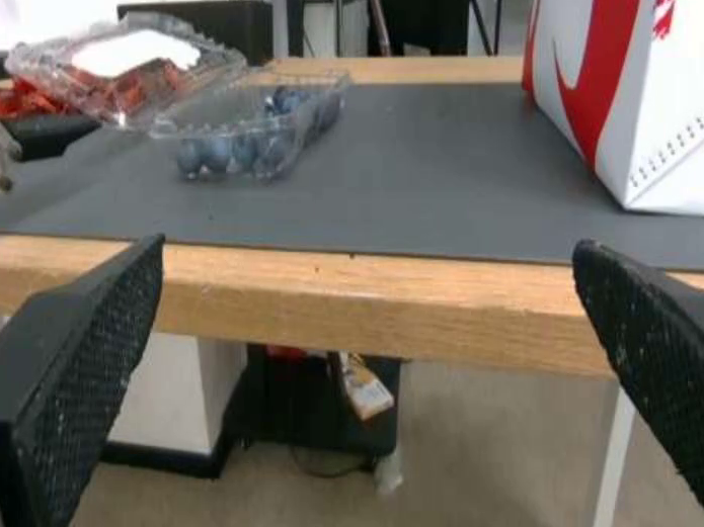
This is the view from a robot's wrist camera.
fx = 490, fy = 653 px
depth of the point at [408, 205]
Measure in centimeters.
It's roughly 27.8cm from the lens.
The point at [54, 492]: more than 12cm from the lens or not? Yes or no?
No
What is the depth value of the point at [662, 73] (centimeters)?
Around 23.7cm.
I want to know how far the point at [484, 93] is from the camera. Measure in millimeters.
The depth is 543mm.
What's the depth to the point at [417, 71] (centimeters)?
Estimated at 68.6cm.
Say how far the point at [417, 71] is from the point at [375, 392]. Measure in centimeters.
They're about 74.1cm apart.
